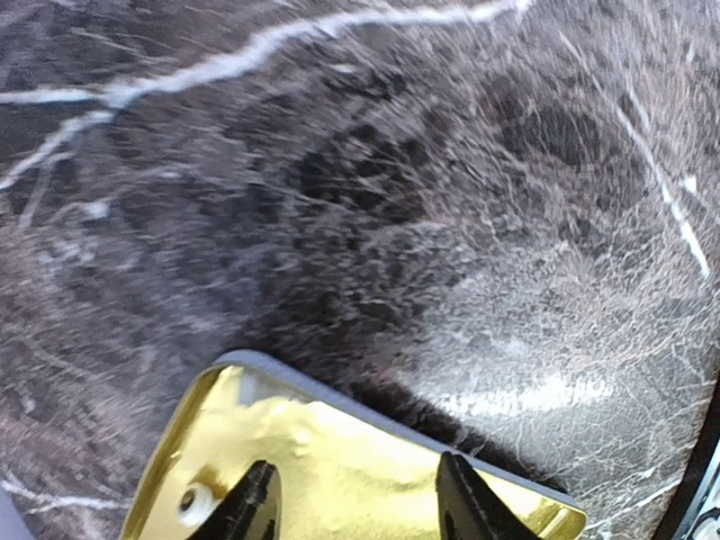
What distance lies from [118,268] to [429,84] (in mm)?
117

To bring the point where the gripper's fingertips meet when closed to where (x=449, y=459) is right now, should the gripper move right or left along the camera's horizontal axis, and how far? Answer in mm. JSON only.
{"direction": "right", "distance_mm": 23}

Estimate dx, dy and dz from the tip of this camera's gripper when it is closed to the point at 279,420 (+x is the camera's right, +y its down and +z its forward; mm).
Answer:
(-26, -4, 30)

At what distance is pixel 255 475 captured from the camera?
0.270 ft

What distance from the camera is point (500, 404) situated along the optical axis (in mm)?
125

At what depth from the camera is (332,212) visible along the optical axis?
113 mm

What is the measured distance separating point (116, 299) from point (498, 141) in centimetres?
13.8

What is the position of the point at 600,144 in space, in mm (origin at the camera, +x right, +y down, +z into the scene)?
(85, -43, 107)

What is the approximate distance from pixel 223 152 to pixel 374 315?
0.068 meters

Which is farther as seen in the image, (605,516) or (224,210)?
(605,516)

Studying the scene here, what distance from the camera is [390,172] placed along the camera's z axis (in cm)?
11.0

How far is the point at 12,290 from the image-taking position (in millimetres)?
119

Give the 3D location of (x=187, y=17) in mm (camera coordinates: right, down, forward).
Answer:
(-53, -83, 100)

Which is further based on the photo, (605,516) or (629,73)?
(605,516)

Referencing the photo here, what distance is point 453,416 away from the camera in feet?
0.414

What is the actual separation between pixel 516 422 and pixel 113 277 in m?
0.155

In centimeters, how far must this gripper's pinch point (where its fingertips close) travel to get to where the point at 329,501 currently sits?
5.3

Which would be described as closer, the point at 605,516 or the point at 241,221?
the point at 241,221

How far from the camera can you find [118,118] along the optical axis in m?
0.107

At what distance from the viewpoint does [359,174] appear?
0.363 feet

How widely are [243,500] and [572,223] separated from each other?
12.3 centimetres

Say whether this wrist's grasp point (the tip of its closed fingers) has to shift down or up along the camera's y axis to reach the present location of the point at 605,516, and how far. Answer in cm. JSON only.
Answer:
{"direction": "down", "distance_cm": 7.3}

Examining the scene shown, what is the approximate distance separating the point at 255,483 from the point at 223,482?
0.063 meters

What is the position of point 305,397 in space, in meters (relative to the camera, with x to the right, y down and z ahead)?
(-0.014, 0.041, 0.119)

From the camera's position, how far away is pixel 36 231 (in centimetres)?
11.4
